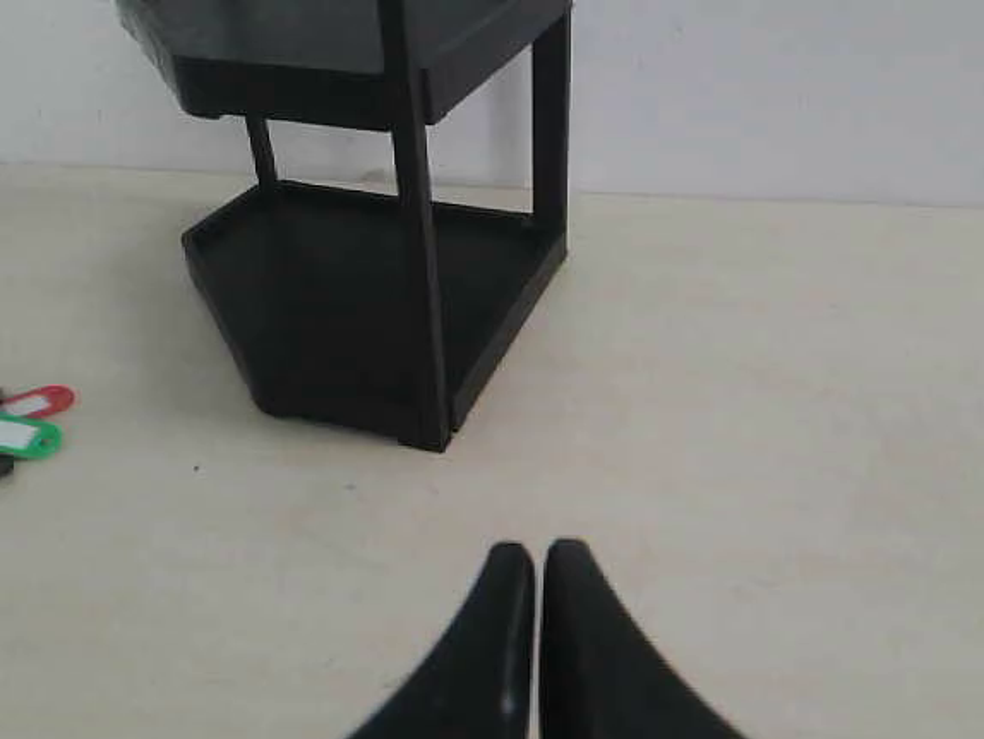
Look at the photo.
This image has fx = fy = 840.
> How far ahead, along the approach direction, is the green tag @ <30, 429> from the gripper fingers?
282 mm
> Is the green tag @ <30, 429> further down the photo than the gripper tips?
No
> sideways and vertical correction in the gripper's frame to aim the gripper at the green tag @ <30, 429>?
Left: 247 mm / down: 97 mm
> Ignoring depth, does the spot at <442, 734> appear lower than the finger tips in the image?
Yes
